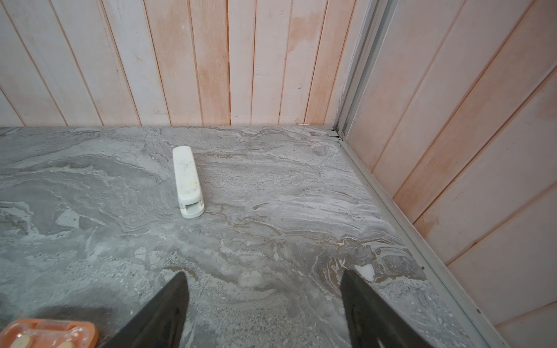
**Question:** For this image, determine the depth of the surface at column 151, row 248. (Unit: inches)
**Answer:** Estimated at 9.0 in.

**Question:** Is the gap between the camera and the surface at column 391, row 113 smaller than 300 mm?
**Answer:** No

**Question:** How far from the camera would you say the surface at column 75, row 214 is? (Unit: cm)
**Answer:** Its depth is about 25.4 cm.

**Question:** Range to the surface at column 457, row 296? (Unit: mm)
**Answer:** Its depth is about 239 mm.

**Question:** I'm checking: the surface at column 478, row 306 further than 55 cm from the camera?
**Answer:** No

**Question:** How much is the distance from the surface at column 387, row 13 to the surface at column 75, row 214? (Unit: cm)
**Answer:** Straight line: 58.3 cm.

